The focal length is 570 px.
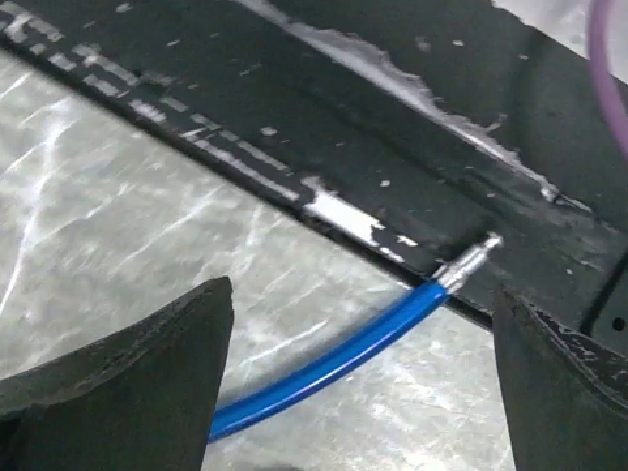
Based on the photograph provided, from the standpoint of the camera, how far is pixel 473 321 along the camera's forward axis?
24.8 centimetres

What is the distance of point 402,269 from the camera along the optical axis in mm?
247

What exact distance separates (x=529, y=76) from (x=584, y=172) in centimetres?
4.9

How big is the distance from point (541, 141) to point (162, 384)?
7.83 inches

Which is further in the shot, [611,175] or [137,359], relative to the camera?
[611,175]

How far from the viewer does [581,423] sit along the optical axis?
0.062 metres

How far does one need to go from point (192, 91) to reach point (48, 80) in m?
0.059

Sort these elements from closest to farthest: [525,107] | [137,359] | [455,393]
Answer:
1. [137,359]
2. [525,107]
3. [455,393]

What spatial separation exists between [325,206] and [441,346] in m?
0.081

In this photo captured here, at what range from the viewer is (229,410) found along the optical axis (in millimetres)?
119

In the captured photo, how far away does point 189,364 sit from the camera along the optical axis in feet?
0.314

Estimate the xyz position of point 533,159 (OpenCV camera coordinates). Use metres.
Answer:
(0.096, -0.033, 0.235)

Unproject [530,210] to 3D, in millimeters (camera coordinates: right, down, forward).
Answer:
(96, -11, 239)

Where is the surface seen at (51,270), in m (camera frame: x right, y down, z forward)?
(-0.110, 0.015, 0.256)

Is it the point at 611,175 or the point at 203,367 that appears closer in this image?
the point at 203,367

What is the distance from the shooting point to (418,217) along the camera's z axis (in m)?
0.243

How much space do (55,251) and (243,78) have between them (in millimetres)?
108

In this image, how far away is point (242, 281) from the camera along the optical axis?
0.129m

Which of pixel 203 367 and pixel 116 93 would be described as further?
pixel 116 93

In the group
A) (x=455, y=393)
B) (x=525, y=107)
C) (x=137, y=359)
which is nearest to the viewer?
(x=137, y=359)

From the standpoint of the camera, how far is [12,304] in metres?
0.258

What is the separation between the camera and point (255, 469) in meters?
0.259

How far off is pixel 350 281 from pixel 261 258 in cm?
4.0
